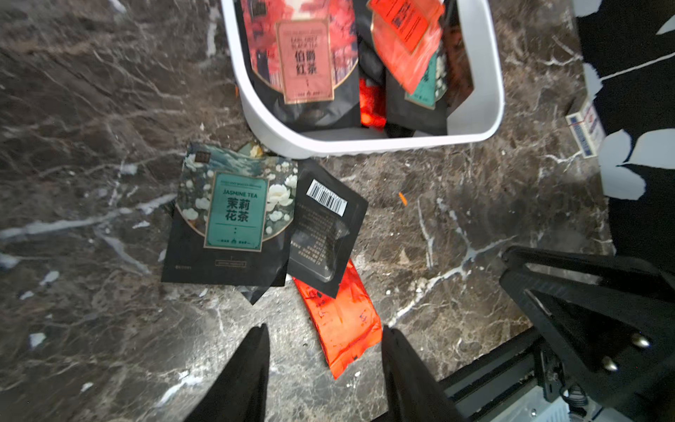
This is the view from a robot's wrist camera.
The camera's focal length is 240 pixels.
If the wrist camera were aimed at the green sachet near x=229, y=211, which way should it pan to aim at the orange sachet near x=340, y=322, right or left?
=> right
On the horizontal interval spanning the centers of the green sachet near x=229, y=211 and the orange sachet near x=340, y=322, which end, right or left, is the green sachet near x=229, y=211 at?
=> left
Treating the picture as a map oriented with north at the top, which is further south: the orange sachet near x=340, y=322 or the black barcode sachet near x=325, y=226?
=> the orange sachet
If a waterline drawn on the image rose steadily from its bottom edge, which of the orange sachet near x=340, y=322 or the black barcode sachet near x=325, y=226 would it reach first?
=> the orange sachet
